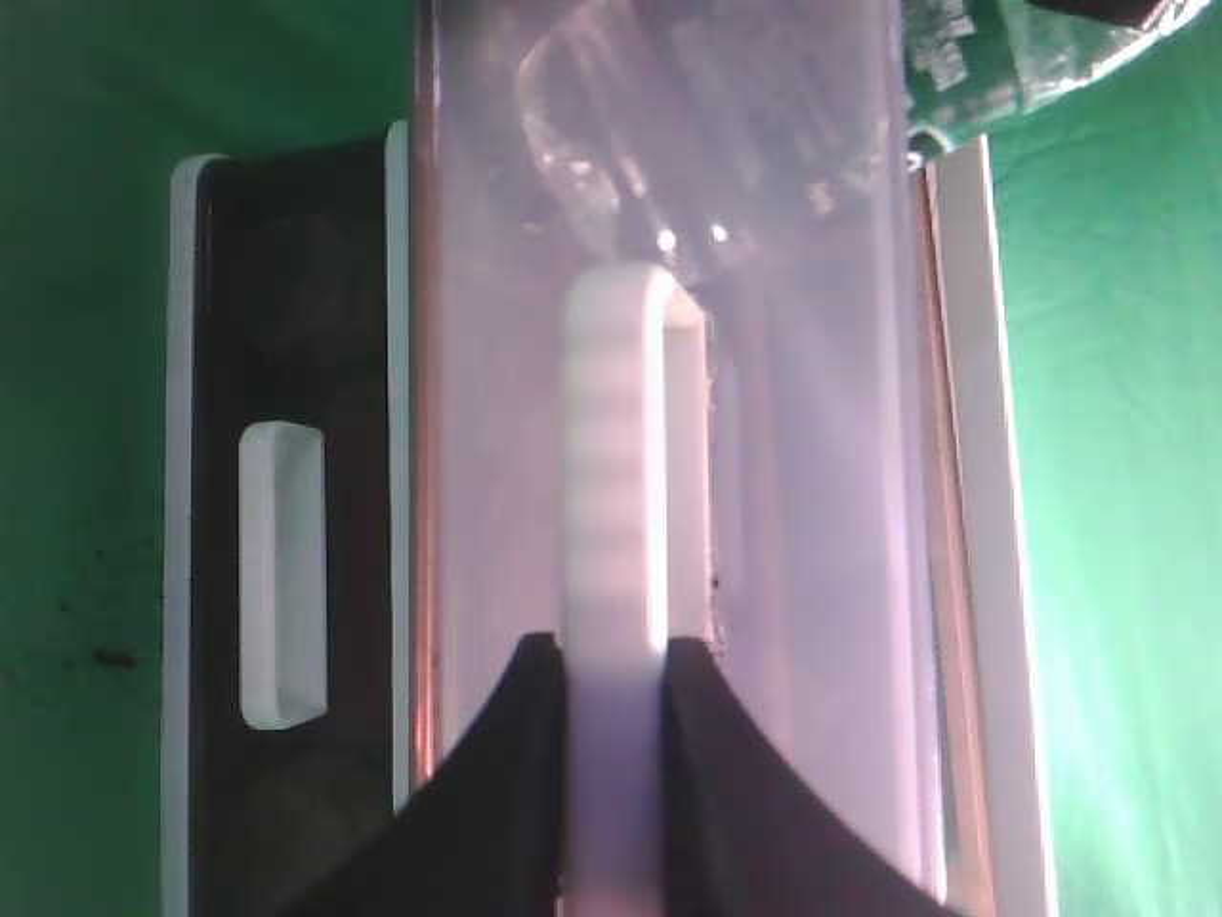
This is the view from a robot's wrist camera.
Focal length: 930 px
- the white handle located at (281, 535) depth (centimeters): 30.6
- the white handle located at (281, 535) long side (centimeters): 9.7
